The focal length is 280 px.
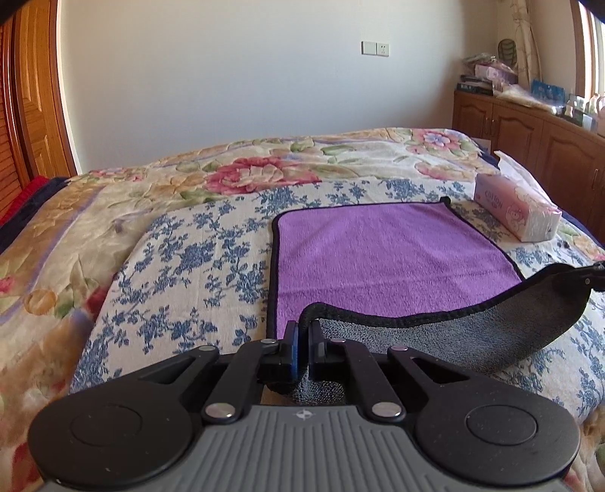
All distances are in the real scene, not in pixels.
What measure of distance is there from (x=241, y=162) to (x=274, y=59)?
1018 millimetres

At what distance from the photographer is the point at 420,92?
1.46 meters

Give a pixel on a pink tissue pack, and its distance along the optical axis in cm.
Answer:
[518, 210], 33.3 cm

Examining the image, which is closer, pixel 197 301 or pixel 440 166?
pixel 197 301

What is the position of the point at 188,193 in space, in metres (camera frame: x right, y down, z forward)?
(-0.260, -0.151, 0.574)

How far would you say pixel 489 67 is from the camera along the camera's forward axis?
1.12 meters

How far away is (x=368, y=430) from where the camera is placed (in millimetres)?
53

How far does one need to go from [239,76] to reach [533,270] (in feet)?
5.26

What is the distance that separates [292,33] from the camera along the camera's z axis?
1.19m

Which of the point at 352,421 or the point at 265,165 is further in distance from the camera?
the point at 265,165

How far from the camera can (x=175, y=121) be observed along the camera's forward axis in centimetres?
137.4

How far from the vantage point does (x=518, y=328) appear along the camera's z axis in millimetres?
178

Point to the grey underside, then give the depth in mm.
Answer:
(473, 333), 186 mm

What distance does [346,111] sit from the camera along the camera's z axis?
1511 millimetres

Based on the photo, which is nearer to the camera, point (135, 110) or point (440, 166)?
point (440, 166)

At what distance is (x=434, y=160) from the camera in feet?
2.38

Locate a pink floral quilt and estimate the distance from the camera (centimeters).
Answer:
[261, 170], 67.2 centimeters

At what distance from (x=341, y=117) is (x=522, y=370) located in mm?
1665

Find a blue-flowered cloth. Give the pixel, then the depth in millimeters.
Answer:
(197, 265), 323 millimeters

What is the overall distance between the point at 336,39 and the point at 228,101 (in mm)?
728

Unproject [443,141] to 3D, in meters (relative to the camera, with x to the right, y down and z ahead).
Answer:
(0.487, -0.424, 0.845)
